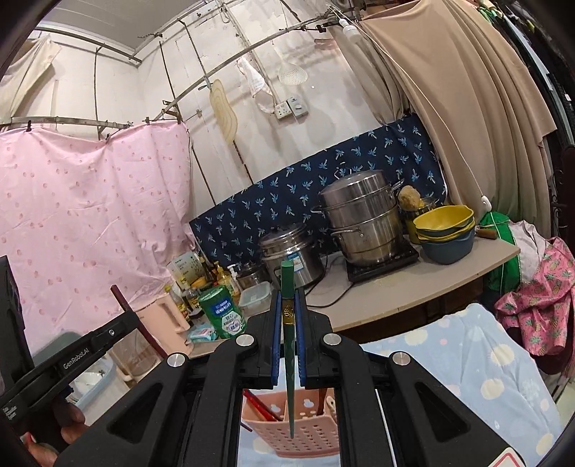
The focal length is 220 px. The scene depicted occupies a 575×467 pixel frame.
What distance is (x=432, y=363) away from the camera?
1.123 feet

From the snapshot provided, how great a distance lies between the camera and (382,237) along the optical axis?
2.395 ft

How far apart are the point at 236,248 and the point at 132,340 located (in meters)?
0.791

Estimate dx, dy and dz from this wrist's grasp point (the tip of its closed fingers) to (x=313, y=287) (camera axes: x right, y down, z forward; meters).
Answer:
(0.103, 0.156, 0.793)

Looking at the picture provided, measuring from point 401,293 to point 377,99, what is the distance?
3.189 feet

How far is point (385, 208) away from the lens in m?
0.713

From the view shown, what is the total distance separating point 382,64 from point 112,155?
1452mm

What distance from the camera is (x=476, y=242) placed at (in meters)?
0.614

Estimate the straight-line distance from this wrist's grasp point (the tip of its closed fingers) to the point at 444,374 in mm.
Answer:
415

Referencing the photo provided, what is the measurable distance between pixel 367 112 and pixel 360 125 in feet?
0.307

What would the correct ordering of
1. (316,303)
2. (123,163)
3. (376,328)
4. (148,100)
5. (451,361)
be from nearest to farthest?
(451,361)
(376,328)
(316,303)
(123,163)
(148,100)

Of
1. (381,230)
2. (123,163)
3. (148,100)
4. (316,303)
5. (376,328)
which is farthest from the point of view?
(148,100)

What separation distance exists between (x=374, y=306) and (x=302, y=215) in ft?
2.123

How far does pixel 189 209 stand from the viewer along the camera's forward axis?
4.274 feet

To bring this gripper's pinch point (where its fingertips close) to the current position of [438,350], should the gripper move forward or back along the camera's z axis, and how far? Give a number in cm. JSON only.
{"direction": "forward", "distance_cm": 23.5}

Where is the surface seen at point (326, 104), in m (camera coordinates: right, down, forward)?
(0.206, -0.761, 1.060)

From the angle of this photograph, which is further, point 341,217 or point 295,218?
point 295,218

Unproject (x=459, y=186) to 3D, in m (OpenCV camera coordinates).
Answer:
(0.805, -0.258, 0.803)

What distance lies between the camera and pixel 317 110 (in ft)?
3.533

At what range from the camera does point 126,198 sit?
0.888 meters

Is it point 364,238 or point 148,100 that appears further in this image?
point 148,100

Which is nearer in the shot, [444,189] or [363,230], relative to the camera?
[363,230]

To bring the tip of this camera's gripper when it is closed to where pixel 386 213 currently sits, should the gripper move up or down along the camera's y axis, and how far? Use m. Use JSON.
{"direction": "up", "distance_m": 0.134}

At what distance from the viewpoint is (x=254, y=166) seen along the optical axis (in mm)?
1224

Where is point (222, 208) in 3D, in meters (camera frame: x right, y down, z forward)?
(-0.378, -0.189, 1.214)

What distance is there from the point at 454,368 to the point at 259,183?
1.109m

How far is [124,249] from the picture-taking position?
31.33 inches
